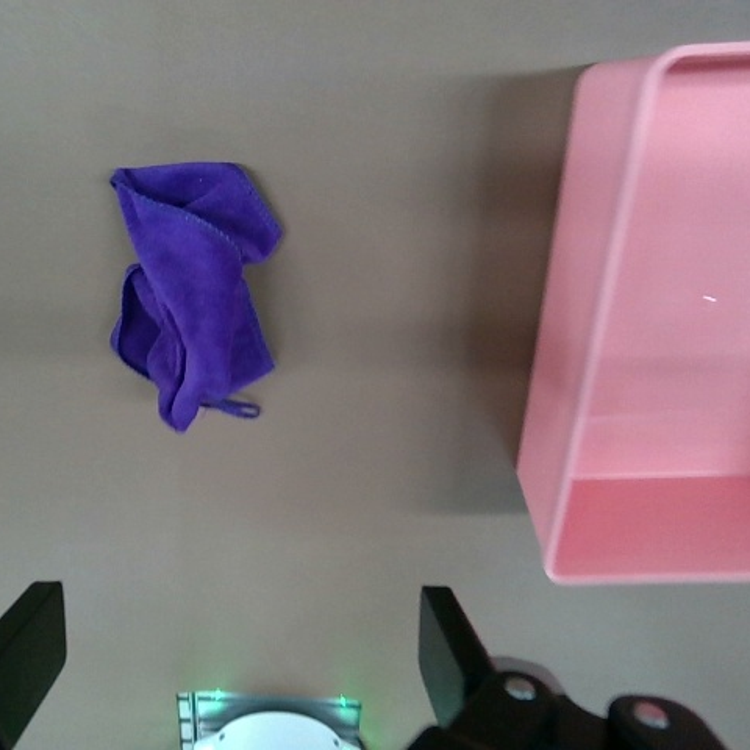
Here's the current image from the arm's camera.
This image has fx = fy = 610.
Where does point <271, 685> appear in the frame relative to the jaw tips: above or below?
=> Below
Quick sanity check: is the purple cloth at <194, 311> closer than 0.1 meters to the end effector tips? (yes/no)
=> No
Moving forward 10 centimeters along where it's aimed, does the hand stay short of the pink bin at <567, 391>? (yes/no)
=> Yes
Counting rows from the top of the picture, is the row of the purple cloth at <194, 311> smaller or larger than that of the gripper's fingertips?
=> Smaller
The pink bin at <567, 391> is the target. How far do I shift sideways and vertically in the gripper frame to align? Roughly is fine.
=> Right 18 centimeters, up 3 centimeters
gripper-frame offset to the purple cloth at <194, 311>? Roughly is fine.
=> Left 4 centimeters, up 8 centimeters, forward 20 centimeters
